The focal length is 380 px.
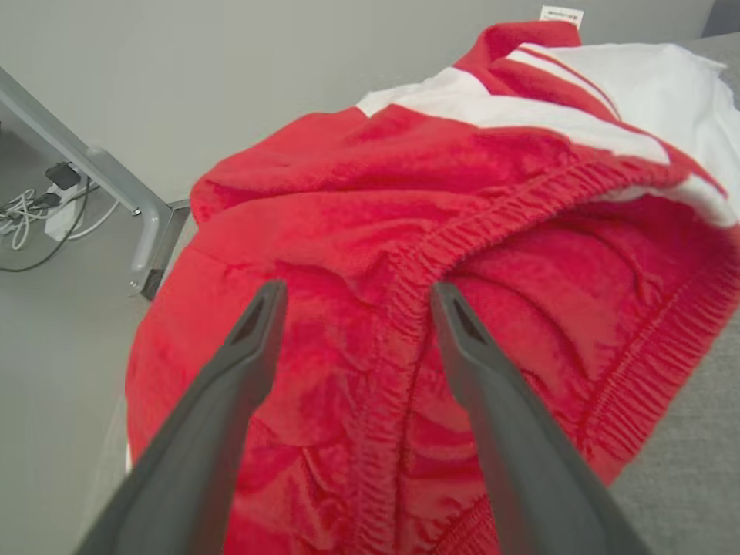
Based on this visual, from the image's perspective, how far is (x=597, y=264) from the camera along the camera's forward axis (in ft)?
0.41

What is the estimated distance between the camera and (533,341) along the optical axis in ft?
0.41

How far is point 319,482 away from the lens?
0.439 ft

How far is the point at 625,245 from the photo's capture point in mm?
123

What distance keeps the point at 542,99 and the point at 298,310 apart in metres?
0.14

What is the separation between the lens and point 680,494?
0.13 meters

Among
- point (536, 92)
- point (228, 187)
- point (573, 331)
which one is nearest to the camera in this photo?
point (573, 331)

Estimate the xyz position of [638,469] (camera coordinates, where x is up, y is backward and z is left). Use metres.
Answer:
(-0.070, -0.136, -0.098)

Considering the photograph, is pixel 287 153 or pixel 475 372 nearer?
pixel 475 372

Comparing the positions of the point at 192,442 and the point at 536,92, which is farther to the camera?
the point at 536,92

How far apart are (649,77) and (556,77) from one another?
7.0cm

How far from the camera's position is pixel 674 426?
0.453 feet

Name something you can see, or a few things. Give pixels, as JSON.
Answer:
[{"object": "elastic waistband", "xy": [418, 263]}]

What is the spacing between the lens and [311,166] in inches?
6.94

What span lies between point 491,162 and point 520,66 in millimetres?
70

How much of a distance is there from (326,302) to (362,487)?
6.3 cm

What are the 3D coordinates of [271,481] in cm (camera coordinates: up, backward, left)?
(-7.5, -14.1, 3.6)

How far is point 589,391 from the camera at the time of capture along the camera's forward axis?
12.4 centimetres
